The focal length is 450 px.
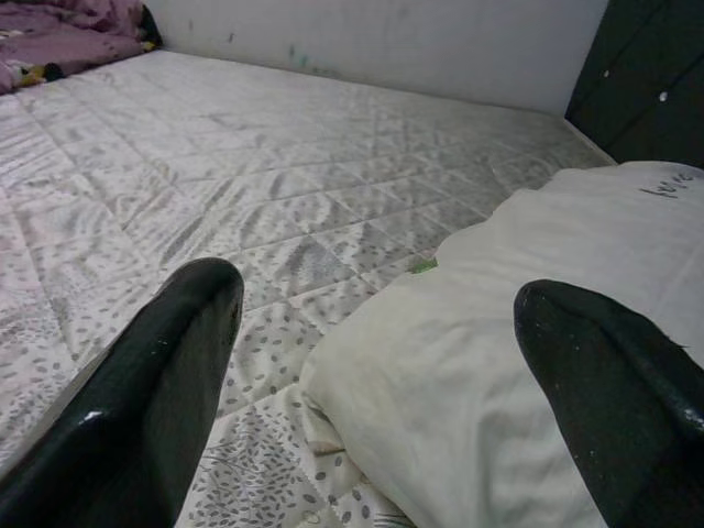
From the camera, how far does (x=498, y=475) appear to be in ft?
0.74

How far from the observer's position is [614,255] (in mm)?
310

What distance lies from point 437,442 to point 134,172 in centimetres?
59.5

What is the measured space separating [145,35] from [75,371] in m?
1.21

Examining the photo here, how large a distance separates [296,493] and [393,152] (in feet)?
2.26

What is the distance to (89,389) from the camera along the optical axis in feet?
0.19

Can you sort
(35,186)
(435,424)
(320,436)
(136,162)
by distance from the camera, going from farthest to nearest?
1. (136,162)
2. (35,186)
3. (320,436)
4. (435,424)

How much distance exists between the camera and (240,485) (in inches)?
11.56

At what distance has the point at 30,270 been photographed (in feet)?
1.45

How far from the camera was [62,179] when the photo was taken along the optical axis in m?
0.60

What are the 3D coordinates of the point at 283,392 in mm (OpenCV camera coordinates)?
(-59, 106, 361)

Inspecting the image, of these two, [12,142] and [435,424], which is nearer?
[435,424]

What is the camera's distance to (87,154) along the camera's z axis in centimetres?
67.5

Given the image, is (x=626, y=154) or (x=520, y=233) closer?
(x=520, y=233)

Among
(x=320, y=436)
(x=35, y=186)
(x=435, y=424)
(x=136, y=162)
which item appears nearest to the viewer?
(x=435, y=424)

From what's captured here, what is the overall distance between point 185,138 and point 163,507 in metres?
0.80

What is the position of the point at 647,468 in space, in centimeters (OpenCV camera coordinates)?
(4.2, 3.0, 6.4)

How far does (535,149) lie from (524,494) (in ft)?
3.10

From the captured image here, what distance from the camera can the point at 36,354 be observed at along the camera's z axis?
0.36m

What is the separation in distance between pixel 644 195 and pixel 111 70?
114.5 cm

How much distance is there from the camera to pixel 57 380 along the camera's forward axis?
34.2cm

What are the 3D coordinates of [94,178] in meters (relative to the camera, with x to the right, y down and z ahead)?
(-0.366, -0.118, 0.616)

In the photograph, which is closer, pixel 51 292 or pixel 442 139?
pixel 51 292
